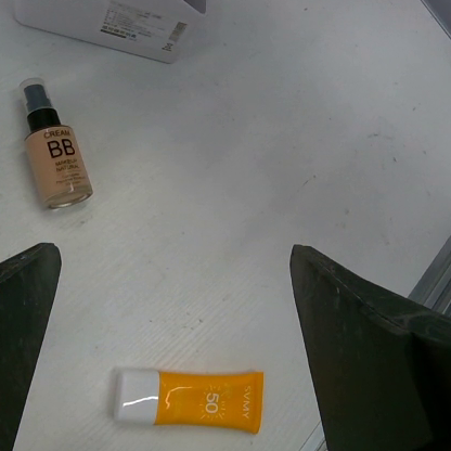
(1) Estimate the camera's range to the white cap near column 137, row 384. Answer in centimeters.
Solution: The depth is 29.5 cm.
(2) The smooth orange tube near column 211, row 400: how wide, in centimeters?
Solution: Looks like 3.5 cm.
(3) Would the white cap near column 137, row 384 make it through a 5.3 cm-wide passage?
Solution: Yes.
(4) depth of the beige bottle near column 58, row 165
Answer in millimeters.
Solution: It's roughly 295 mm from the lens.
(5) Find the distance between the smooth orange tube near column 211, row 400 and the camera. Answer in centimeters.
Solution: I'd estimate 30.9 cm.
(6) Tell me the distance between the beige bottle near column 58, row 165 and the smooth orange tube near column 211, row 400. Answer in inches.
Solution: Roughly 7.9 in in a straight line.
